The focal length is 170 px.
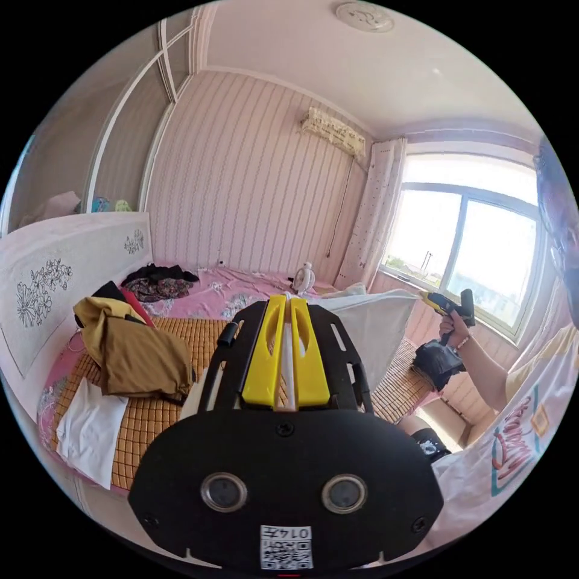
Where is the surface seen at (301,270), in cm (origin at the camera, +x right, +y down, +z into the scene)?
(8.9, -22.6, 159.9)

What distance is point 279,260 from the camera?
215.6 centimetres

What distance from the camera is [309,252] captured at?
2.263 meters

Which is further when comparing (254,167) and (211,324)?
(254,167)

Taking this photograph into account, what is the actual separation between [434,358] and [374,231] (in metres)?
1.801

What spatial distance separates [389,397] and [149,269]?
1882 mm

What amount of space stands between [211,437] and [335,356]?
62mm

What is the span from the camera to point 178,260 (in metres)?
1.687

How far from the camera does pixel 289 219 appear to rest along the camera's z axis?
1.988m

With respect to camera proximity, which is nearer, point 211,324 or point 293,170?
point 211,324

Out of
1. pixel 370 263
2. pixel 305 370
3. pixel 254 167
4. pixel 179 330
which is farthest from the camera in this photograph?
pixel 370 263

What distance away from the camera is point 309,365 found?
0.072 metres

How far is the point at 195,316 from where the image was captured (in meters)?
0.912

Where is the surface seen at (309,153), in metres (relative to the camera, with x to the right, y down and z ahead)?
(0.209, -1.760, 1.685)

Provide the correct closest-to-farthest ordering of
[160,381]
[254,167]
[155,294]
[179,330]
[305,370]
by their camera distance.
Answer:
[305,370] < [160,381] < [179,330] < [155,294] < [254,167]

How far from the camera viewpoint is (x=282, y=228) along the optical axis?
200.3 cm

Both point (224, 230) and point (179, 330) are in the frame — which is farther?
point (224, 230)

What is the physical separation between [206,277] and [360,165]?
2.557 meters

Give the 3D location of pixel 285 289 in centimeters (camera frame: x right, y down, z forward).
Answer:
(-6.8, -5.0, 166.7)

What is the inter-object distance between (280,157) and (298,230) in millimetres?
949

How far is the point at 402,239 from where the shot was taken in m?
1.937

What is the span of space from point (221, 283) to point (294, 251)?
3.604 feet

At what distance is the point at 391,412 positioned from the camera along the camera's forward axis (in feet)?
1.890
